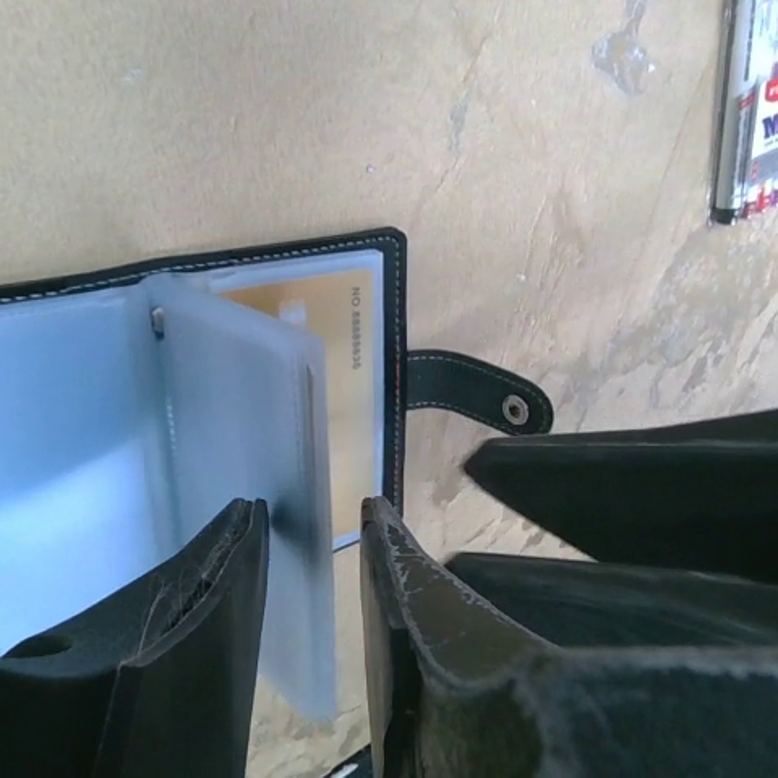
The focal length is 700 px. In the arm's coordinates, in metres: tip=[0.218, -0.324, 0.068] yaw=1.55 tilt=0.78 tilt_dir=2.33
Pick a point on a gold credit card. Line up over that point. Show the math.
Gold credit card: at (326, 303)
Where the gripper would land: (312, 513)
Error right in the image ~ 0.040 m
Error up in the image ~ 0.033 m
Image right, in the arm's axes = (cos(yaw), sin(yaw)) = (cos(1.55), sin(1.55)) = (0.021, 1.000)
Image up, in the arm's axes = (-sin(yaw), cos(yaw)) = (-1.000, 0.021)
Move = error right * image right + error up * image up = 0.040 * (0.021, 1.000) + 0.033 * (-1.000, 0.021) = (-0.032, 0.041) m
Goal = tip + move = (0.218, -0.324) + (-0.032, 0.041) = (0.186, -0.283) m
Distance to move = sqrt((-0.032)**2 + 0.041**2) = 0.052 m
Lined up to begin with (within 0.02 m)? 0.052 >= 0.02, so no
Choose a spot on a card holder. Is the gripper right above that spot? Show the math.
Card holder: at (12, 417)
Where the gripper would land: (312, 513)
Error right in the image ~ -0.046 m
Error up in the image ~ 0.014 m
Image right, in the arm's axes = (cos(yaw), sin(yaw)) = (cos(1.55), sin(1.55)) = (0.021, 1.000)
Image up, in the arm's axes = (-sin(yaw), cos(yaw)) = (-1.000, 0.021)
Move = error right * image right + error up * image up = -0.046 * (0.021, 1.000) + 0.014 * (-1.000, 0.021) = (-0.015, -0.046) m
Goal = tip + move = (0.218, -0.324) + (-0.015, -0.046) = (0.203, -0.370) m
Distance to move = sqrt((-0.015)**2 + (-0.046)**2) = 0.048 m
Lined up (within 0.02 m)? 0.048 >= 0.02, so no
